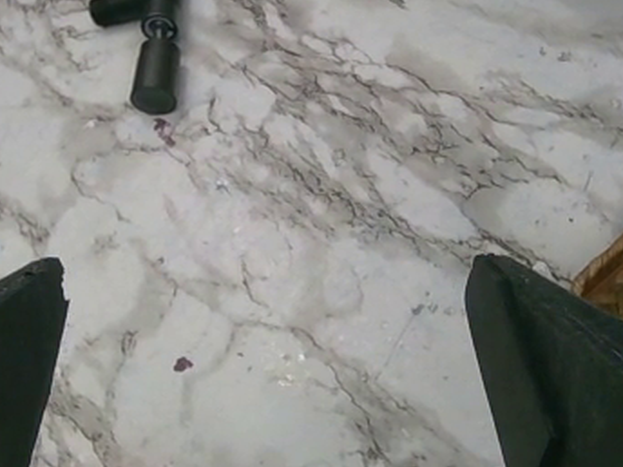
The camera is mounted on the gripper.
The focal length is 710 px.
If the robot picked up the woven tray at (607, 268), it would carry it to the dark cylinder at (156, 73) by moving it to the left in the frame.
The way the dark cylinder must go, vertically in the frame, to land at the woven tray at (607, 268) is down.
